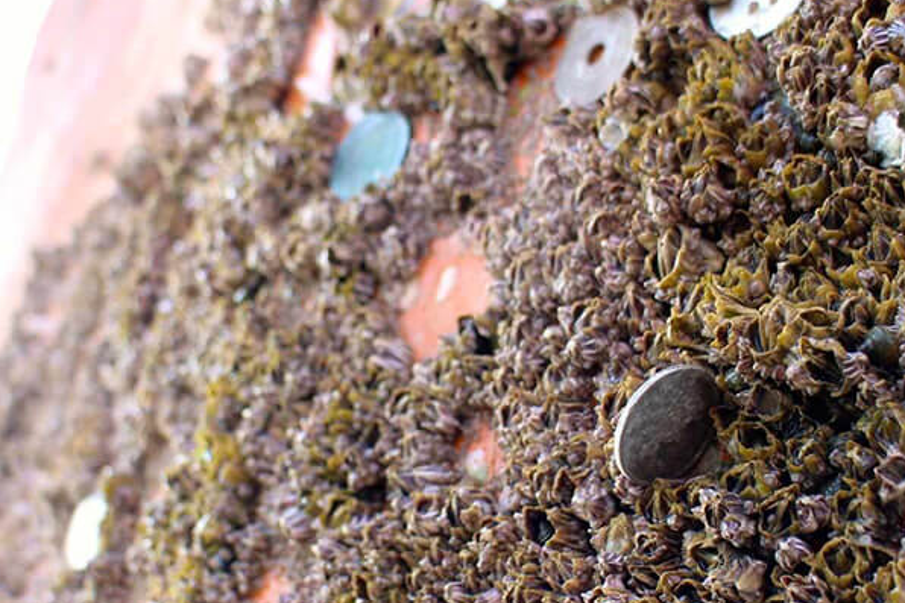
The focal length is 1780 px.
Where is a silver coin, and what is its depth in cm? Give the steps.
Position in the image: (665, 426)
Edge pixels: (633, 480), (702, 369)
Apparent span = √((702 - 633)² + (480 - 369)²) = 131 px
Actual span ≈ 2.0 cm
Distance = focal length · actual span / apparent span = 1780 · 2.0 / 131 = 27.2 cm
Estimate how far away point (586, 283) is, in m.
0.297
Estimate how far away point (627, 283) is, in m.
0.290
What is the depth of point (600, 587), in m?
0.269
